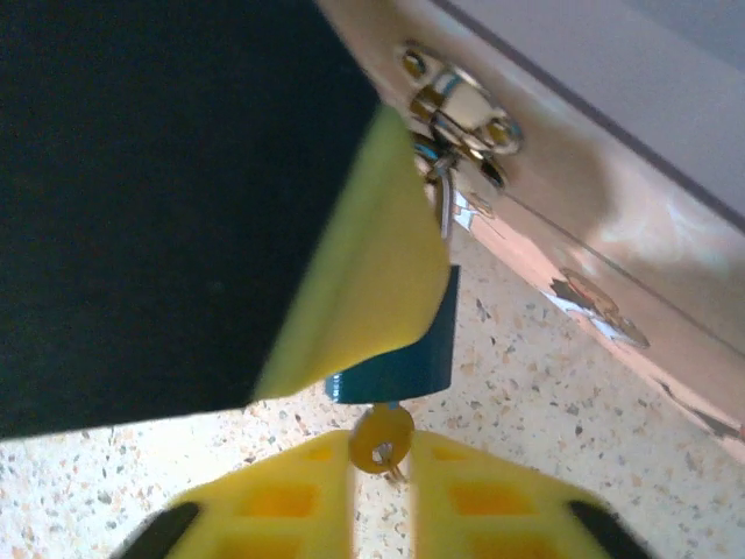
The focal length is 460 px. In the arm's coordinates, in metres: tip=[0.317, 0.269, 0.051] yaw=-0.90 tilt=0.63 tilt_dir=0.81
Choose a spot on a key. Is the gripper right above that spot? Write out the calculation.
Key: pixel (382, 439)
Spot straight below the gripper: (380, 453)
Gap right in the image ≈ 0.000 m
Gap up in the image ≈ 0.004 m
Image right, in the arm's axes = (cos(yaw), sin(yaw)) = (cos(-0.90), sin(-0.90)) = (0.622, -0.783)
Image up, in the arm's axes = (-sin(yaw), cos(yaw)) = (0.783, 0.622)
Move = gap right × image right + gap up × image up = 0.000 × (0.622, -0.783) + 0.004 × (0.783, 0.622) = (0.003, 0.002) m
Target = tip + move = (0.317, 0.269) + (0.003, 0.002) = (0.320, 0.271) m
Length of the move = √(0.003² + 0.002²) = 0.004 m
Lined up (within 0.02 m)? 0.004 < 0.02, so yes
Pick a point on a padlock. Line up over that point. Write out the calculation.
Padlock: pixel (408, 355)
Spot straight below the gripper: (380, 453)
Gap right in the image ≈ 0.007 m
Gap up in the image ≈ 0.020 m
Image right, in the arm's axes = (cos(yaw), sin(yaw)) = (cos(-0.90), sin(-0.90)) = (0.622, -0.783)
Image up, in the arm's axes = (-sin(yaw), cos(yaw)) = (0.783, 0.622)
Move = gap right × image right + gap up × image up = 0.007 × (0.622, -0.783) + 0.020 × (0.783, 0.622) = (0.020, 0.007) m
Target = tip + move = (0.317, 0.269) + (0.020, 0.007) = (0.337, 0.276) m
Length of the move = √(0.020² + 0.007²) = 0.021 m
Lined up before moving (within 0.02 m)? 0.021 ≥ 0.02, so no
